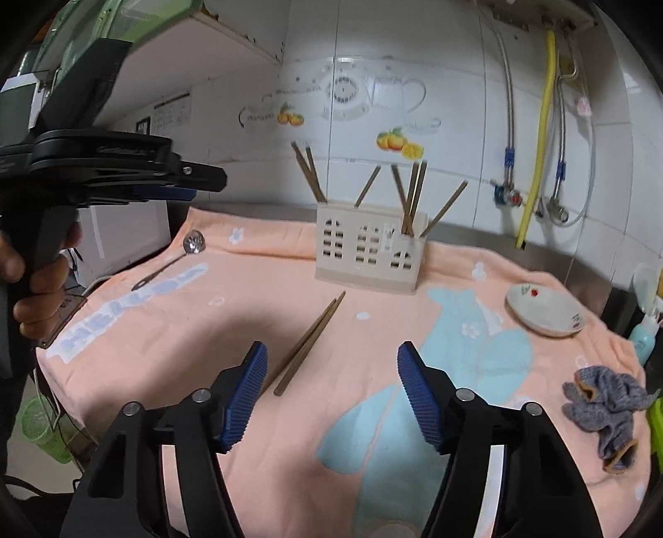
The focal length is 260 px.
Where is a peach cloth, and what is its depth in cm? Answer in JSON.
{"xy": [166, 346], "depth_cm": 27.9}
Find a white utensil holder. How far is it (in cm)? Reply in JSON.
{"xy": [362, 249], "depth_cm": 43.3}
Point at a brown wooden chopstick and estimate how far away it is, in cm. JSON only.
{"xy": [302, 354], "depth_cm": 29.9}
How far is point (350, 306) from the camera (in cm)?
40.4
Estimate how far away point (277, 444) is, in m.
0.188
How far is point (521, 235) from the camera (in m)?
0.446
